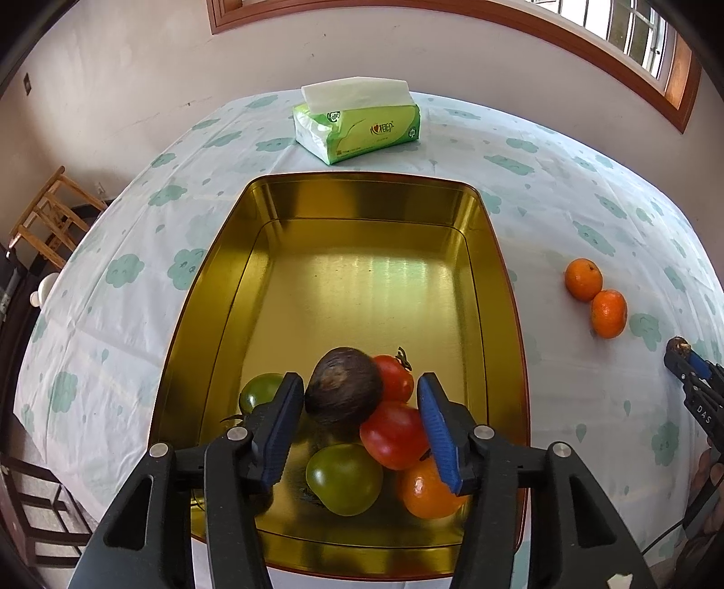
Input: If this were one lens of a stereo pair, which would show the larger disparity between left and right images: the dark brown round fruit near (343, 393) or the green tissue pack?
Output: The dark brown round fruit.
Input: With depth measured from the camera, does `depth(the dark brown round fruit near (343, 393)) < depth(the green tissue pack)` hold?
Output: Yes.
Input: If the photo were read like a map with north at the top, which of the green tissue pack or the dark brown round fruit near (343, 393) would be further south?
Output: The dark brown round fruit.
